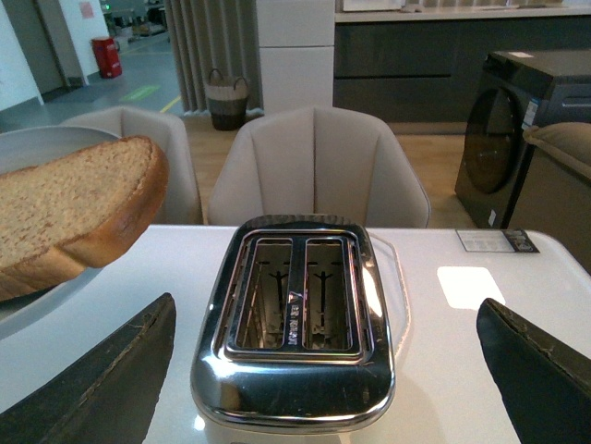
Is there a toaster in this image? Write 1 for yes and 0 for no. 1
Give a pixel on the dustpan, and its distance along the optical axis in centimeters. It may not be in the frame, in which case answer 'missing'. missing
Could you estimate how far the bread is from the camera? It may not be in the frame, in which case answer 'missing'. Approx. 19.6 cm.
camera to pixel (148, 383) distance pls Approx. 8.4 cm.
